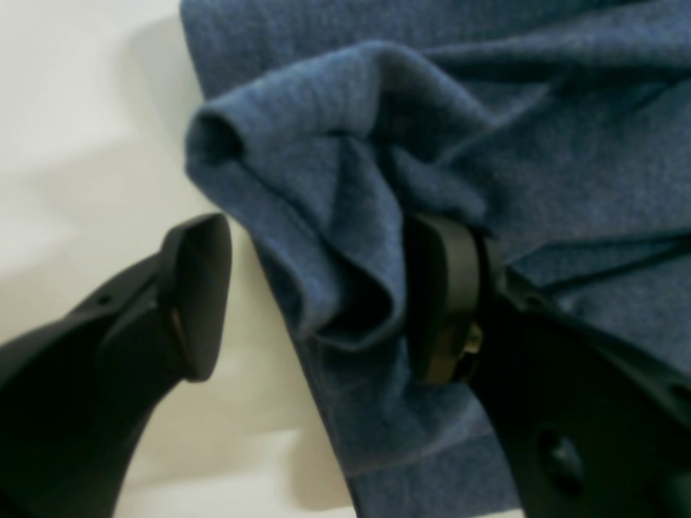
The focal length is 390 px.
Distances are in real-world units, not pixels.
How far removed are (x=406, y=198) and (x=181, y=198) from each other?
74 mm

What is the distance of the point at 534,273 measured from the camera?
0.404 ft

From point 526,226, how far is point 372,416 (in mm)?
72

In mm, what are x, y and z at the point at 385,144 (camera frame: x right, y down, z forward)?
(11, -32, 111)

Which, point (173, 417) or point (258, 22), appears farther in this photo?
point (173, 417)

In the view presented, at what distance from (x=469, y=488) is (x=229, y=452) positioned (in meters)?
0.089

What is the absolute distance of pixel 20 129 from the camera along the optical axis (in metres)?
0.126

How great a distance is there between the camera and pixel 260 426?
5.84 inches

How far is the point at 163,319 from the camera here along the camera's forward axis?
0.077 metres

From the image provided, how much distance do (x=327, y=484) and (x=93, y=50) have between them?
173mm

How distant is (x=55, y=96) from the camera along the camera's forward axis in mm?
123

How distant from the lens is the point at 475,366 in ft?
0.294

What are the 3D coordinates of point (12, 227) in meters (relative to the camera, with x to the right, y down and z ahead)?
(-0.119, -0.011, 0.133)

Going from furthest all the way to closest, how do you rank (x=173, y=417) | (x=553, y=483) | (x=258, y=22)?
1. (x=173, y=417)
2. (x=258, y=22)
3. (x=553, y=483)

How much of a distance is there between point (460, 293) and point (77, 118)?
13.2 centimetres

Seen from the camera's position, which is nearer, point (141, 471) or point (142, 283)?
point (142, 283)

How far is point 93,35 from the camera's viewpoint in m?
0.118

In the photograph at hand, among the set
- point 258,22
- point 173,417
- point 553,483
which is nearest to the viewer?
point 553,483

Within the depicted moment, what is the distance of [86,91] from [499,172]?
0.429 ft

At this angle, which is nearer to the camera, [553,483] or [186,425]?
[553,483]

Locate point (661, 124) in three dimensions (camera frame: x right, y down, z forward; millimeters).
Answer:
(87, -37, 111)

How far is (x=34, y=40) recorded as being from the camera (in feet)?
0.392

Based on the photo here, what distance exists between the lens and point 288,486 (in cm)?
15.3
